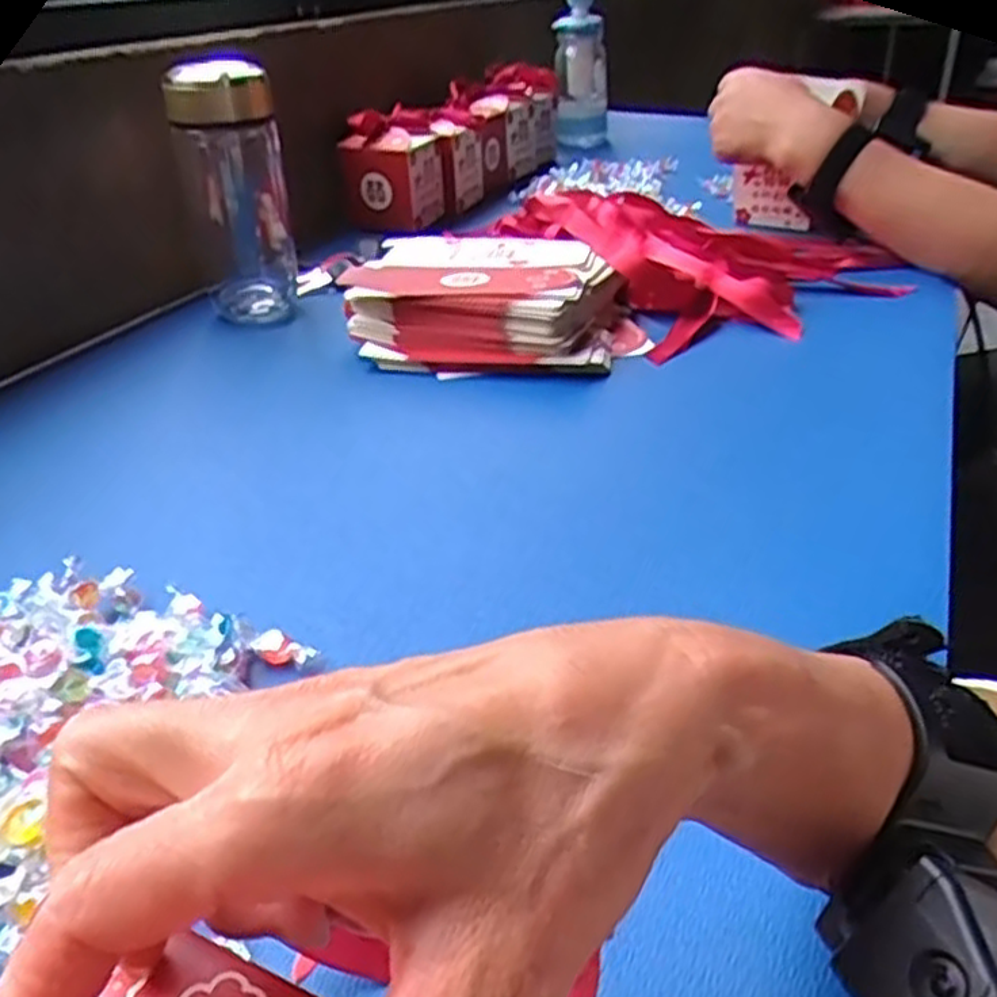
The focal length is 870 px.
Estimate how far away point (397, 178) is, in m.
0.91
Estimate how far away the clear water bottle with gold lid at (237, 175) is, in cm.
70.4
